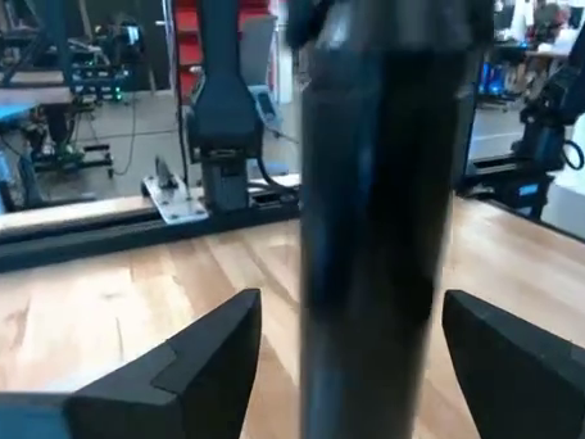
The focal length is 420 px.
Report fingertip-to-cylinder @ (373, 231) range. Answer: It's 29 millimetres.
